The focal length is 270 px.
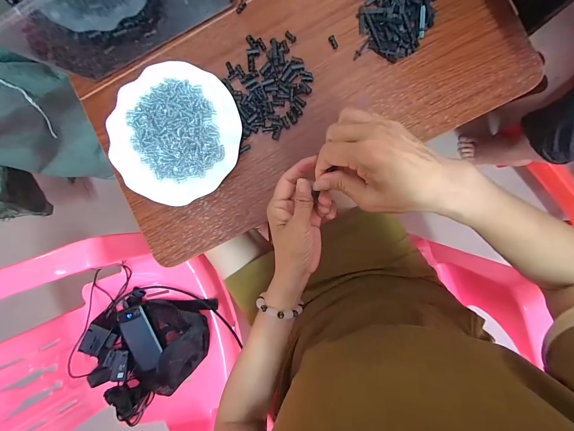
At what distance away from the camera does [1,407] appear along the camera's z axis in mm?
496

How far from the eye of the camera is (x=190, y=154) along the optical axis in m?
0.374

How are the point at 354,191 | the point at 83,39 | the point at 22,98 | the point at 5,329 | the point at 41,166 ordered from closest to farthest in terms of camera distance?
1. the point at 354,191
2. the point at 83,39
3. the point at 22,98
4. the point at 41,166
5. the point at 5,329

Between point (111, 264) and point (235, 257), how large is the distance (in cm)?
30.6

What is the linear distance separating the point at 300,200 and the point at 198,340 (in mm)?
418

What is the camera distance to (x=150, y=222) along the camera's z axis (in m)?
0.398

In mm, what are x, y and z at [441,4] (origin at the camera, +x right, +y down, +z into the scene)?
(197, -270, 348)

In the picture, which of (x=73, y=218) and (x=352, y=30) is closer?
(x=352, y=30)

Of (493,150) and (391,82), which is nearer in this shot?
(391,82)

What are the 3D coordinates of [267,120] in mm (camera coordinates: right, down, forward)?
(-26, -132, 377)

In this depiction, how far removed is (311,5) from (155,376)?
726mm

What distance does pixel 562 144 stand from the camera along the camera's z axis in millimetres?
460

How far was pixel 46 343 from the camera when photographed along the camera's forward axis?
57.4 centimetres

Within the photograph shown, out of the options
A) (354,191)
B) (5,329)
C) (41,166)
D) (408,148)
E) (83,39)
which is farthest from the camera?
(5,329)

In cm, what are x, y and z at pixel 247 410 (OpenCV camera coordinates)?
(-4.7, 22.9, 32.0)

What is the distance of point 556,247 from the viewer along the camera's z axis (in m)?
0.261

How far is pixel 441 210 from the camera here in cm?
24.1

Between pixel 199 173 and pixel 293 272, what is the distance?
0.628ft

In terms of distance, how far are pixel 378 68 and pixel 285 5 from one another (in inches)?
6.14

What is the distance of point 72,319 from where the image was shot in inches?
23.92

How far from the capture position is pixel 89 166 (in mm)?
664

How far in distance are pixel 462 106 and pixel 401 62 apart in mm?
99
